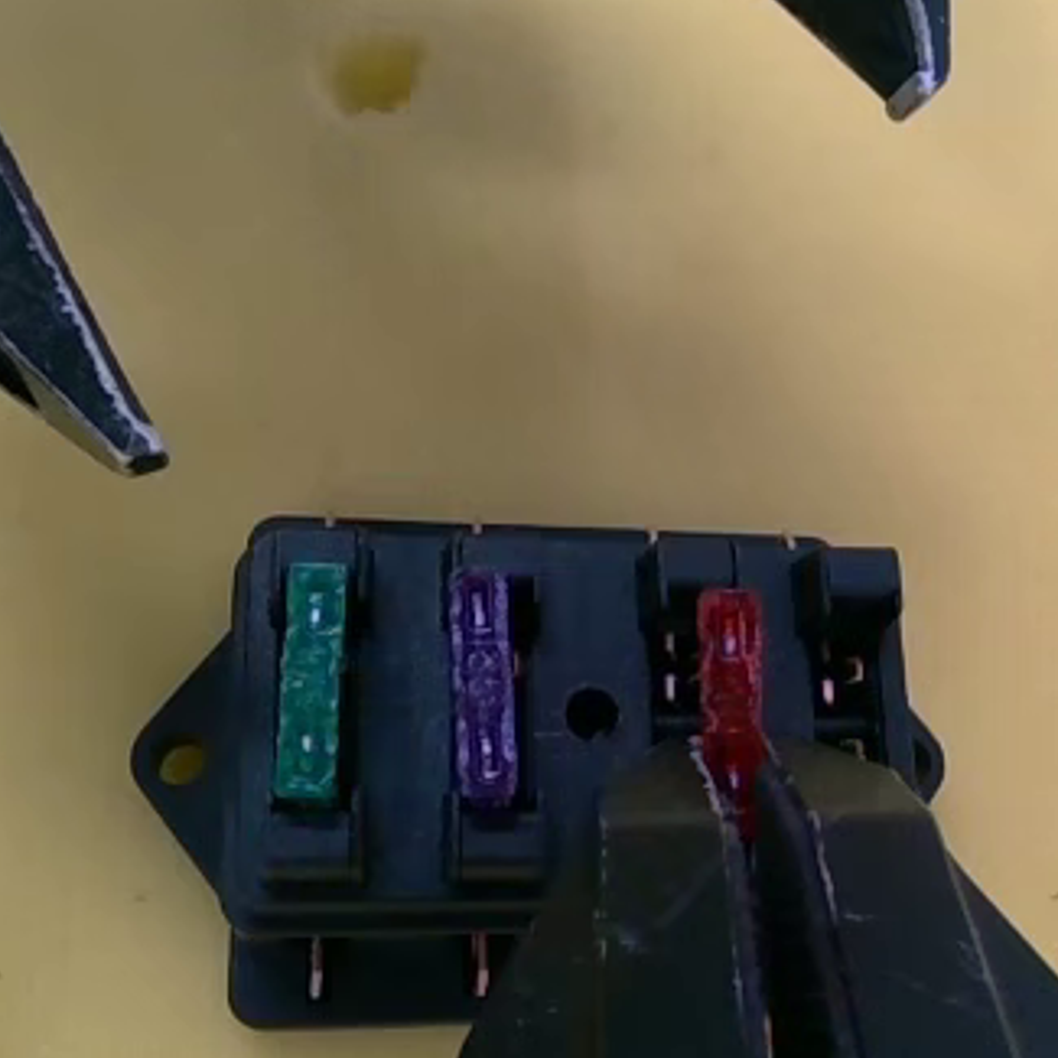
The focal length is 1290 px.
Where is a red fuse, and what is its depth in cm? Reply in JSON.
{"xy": [730, 613], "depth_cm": 11.2}
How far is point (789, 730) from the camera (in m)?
0.120
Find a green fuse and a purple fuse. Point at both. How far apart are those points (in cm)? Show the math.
Green fuse: pixel (310, 665), depth ≈ 10.9 cm
Purple fuse: pixel (483, 665), depth ≈ 11.2 cm
Difference across the image ≈ 1.4 cm
Depth difference = 11.2 - 10.9 = 0.3 cm
Distance = √(difference across the image² + depth difference²) = √(1.4² + 0.3²) = 1.4 cm
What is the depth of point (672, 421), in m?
0.150
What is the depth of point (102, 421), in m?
0.088
